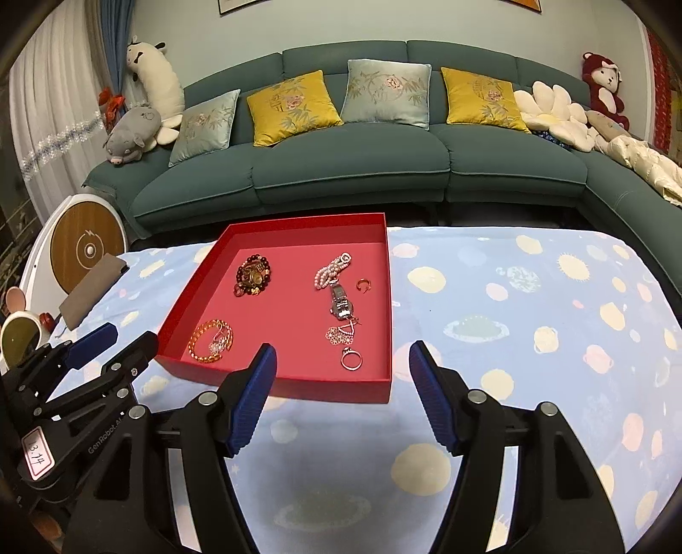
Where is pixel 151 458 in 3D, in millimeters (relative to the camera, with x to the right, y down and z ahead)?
(-57, 54, 48)

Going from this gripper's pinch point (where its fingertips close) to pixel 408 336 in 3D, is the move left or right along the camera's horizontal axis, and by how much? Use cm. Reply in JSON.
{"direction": "right", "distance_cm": 6.7}

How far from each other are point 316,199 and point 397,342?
0.757m

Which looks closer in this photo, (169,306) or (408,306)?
(408,306)

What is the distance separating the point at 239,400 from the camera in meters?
0.076

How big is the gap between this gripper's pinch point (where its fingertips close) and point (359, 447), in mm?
116

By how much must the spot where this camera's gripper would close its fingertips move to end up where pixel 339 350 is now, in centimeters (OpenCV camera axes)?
(-0.3, 3.8, 12.7)

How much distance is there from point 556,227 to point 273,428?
1.450 metres

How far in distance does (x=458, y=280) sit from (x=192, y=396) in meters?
0.337

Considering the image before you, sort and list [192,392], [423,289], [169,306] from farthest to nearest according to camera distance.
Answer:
1. [169,306]
2. [423,289]
3. [192,392]

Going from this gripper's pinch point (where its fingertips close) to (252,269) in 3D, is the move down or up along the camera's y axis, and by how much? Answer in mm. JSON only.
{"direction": "up", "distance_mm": 46}

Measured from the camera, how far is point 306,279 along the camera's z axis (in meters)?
0.341

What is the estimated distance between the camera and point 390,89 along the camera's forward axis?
96.5 cm

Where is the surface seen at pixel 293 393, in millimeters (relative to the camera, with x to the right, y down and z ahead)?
(-42, 101, 209)

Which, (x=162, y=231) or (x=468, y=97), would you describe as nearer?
(x=468, y=97)

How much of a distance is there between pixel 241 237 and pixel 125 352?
0.996 feet

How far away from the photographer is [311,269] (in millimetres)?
353

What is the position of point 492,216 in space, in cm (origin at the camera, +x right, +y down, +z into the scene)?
(67.5, -27.0, 101.6)

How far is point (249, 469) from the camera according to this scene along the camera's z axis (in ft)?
0.556

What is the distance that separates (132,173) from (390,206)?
4.446ft

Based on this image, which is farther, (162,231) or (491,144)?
(162,231)

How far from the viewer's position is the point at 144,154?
1012mm

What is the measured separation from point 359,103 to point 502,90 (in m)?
0.763

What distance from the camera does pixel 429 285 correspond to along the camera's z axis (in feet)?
1.001

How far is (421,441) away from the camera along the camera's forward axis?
176 mm

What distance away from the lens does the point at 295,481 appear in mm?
162

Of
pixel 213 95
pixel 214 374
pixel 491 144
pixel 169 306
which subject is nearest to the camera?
pixel 214 374
